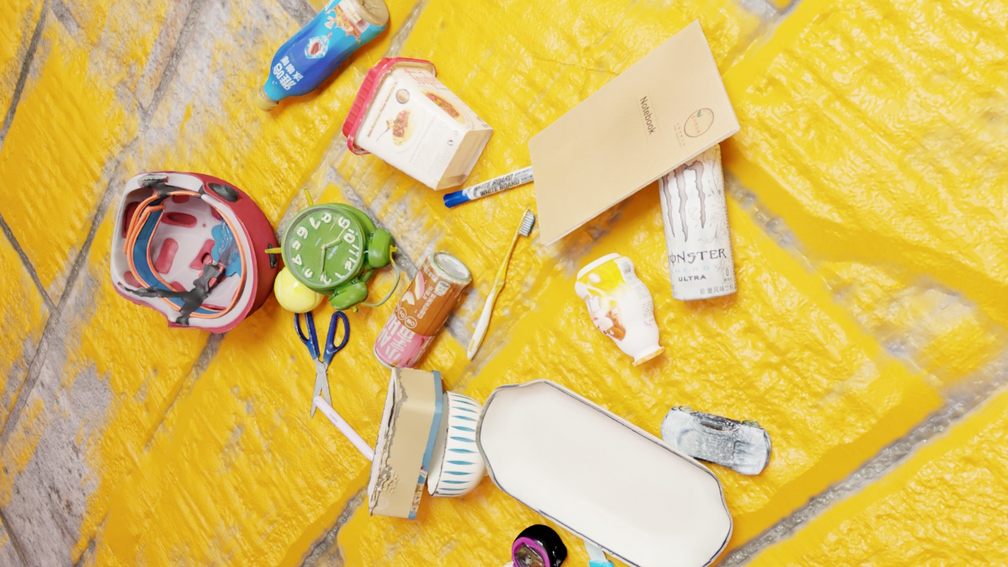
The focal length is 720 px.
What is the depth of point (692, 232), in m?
0.63
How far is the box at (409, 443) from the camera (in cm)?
84.1
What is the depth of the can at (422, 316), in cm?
84.2
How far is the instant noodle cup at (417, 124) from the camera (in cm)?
78.7
